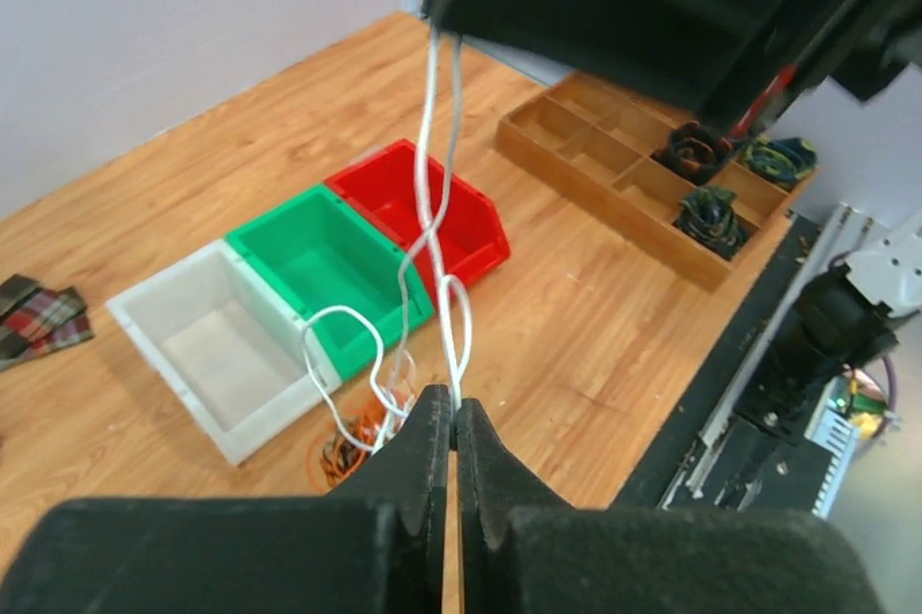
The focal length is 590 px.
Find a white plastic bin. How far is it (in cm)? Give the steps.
Location: (212, 327)
Edges: (167, 269), (289, 422)
Size in pixels = √((289 − 167)² + (422 − 269)²) = 196 px
Actual size ≈ 18.4 cm
Depth = focal length × actual size ÷ size in pixels = 590 × 18.4 ÷ 196 = 55.4 cm
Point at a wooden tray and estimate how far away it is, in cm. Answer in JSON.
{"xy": [582, 135], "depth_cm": 77.5}
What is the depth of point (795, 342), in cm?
58.8
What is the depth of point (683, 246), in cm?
68.2
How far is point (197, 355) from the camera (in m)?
0.576
